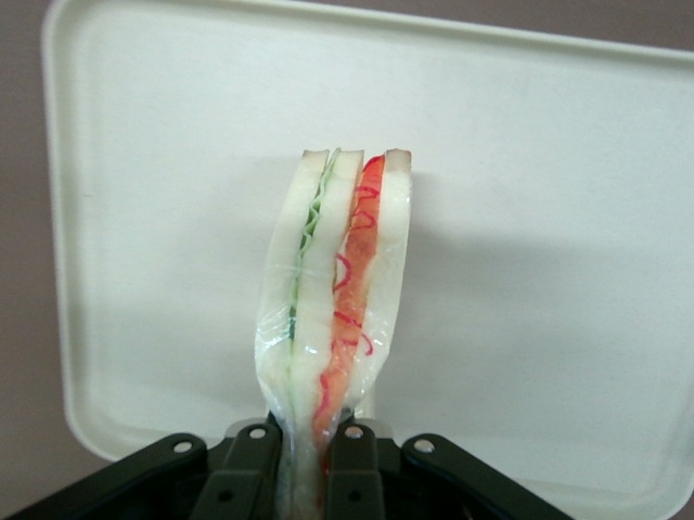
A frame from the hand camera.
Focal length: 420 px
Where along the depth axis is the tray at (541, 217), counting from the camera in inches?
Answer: 9
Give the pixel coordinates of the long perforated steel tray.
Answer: not found
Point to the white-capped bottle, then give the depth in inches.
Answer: not in the image
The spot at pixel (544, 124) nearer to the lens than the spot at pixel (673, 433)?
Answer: yes
